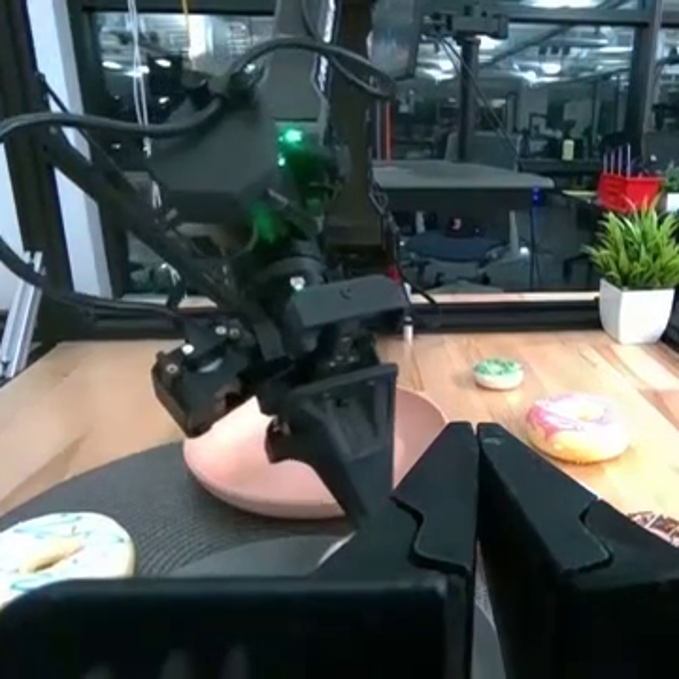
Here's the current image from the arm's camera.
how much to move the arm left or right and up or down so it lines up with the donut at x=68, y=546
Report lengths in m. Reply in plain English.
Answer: Correction is 0.202m left and 0.166m down.
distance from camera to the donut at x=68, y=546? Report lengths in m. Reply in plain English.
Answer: Approximately 0.333m.
